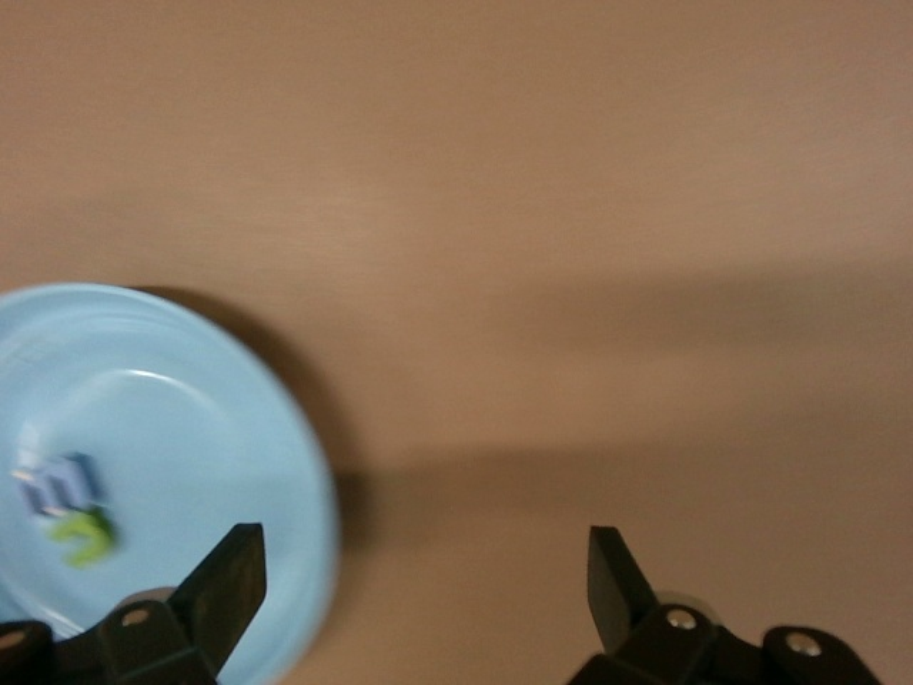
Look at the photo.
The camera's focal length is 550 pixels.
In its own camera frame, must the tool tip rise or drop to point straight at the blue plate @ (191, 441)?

up

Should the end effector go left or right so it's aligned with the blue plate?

left

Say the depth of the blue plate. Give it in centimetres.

about 24.9 centimetres

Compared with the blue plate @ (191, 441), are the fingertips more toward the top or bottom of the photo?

bottom

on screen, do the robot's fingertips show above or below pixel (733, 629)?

above

